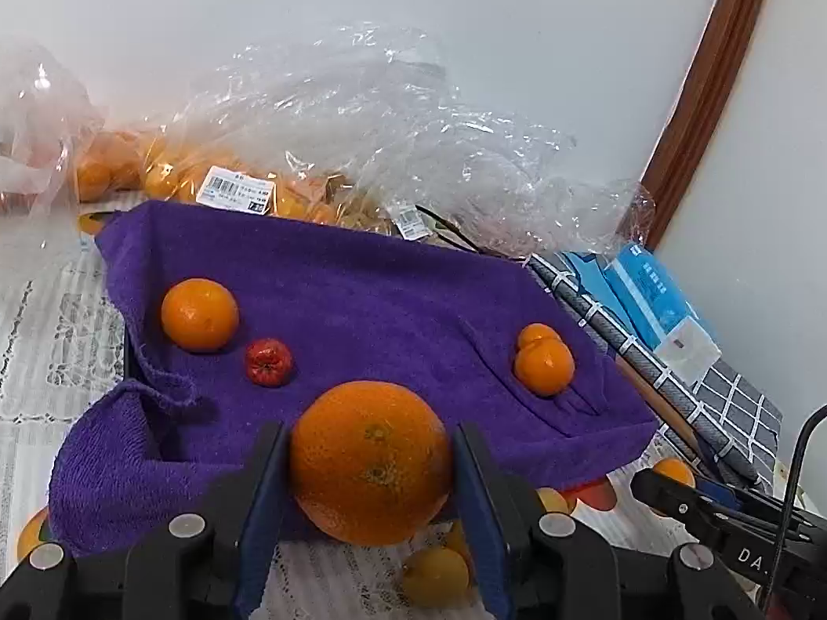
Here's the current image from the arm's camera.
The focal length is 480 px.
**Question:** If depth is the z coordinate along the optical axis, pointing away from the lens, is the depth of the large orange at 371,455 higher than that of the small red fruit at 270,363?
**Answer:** no

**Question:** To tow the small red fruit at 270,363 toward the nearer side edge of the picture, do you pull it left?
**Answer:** yes

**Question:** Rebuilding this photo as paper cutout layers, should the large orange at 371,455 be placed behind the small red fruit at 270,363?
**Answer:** no

